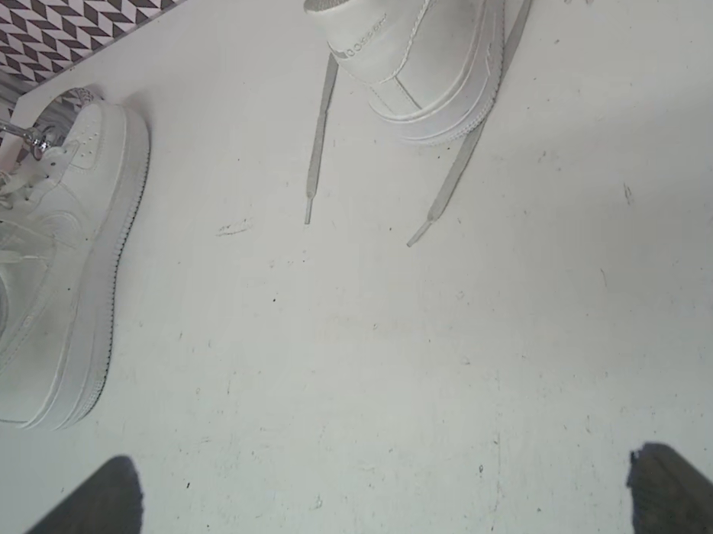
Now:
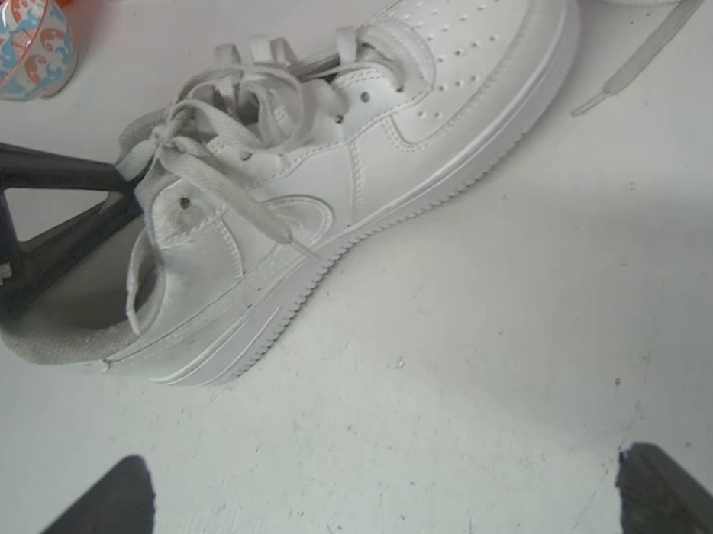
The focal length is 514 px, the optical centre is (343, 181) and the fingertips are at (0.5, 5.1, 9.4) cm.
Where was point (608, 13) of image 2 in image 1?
[419, 154]
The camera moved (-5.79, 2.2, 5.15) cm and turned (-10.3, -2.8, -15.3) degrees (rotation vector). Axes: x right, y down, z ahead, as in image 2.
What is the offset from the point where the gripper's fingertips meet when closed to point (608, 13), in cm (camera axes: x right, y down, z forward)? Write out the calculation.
Same point in image 1: (419, 154)
Lens distortion: small
Without the rotation = (419, 154) rotated by (10.3, 2.8, 15.3) degrees = (464, 85)
Disparity in x = 464 - 608 = -144 px
Pixels from centre = 464 - 343 = 121 px
Depth = (focal length × move right - pixels from centre × move ahead) / disparity = (514 × (-5.79) - 121 × 5.15) / (-144) = (-2976.06 - 623.15) / (-144) = -3599.21 / (-144) = 25.0 cm
Right of the camera ≈ 12.9 cm
Down from the camera ≈ -7.7 cm
Offset = (right, down, depth) - fingertips = (12.9, -7.7, 25.0) - (0.5, 5.1, 9.4) = (12.4, -12.8, 15.6) cm
Between the fingers? no
